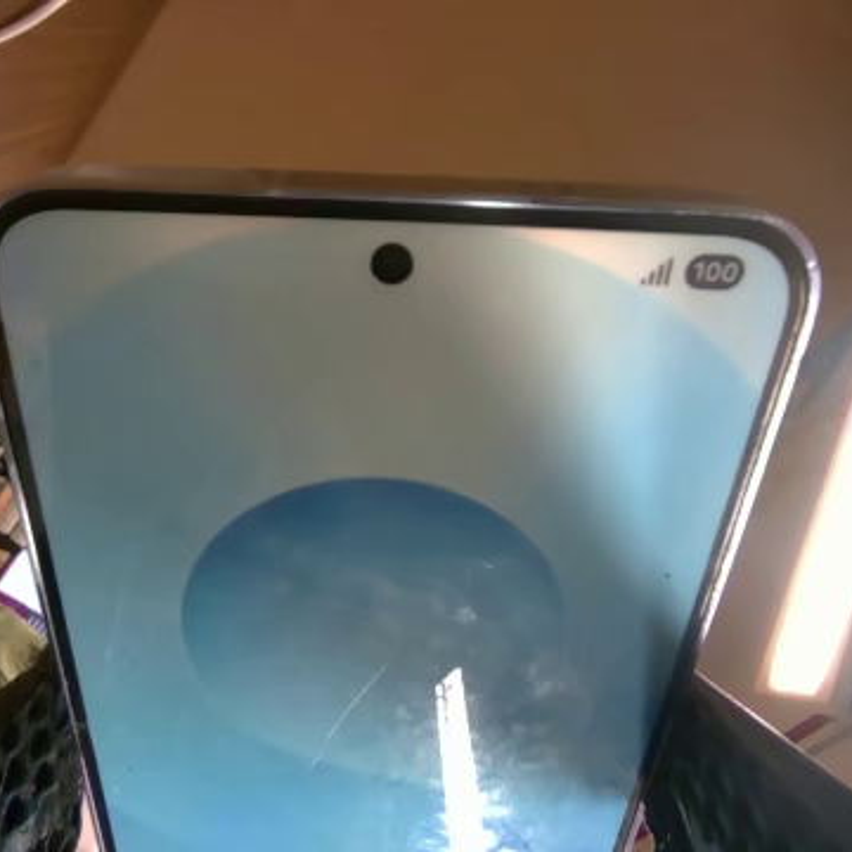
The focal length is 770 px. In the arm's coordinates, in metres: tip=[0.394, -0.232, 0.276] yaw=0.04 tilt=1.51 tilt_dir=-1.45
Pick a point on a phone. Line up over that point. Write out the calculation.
Phone: pixel (394, 415)
Where the gripper would land: (362, 700)
Offset right in the image ~ 0.034 m
Offset up in the image ~ 0.010 m
Image right, in the arm's axes = (cos(yaw), sin(yaw)) = (cos(0.04), sin(0.04)) = (0.999, 0.040)
Image up, in the arm's axes = (-sin(yaw), cos(yaw)) = (-0.040, 0.999)
Move = offset right * image right + offset up * image up = 0.034 * (0.999, 0.040) + 0.010 * (-0.040, 0.999) = (0.034, 0.011) m
Target = tip + move = (0.394, -0.232) + (0.034, 0.011) = (0.428, -0.221) m
Length of the move = sqrt(0.034**2 + 0.011**2) = 0.036 m
Lined up before the move (within 0.02 m)? 0.036 >= 0.02, so no
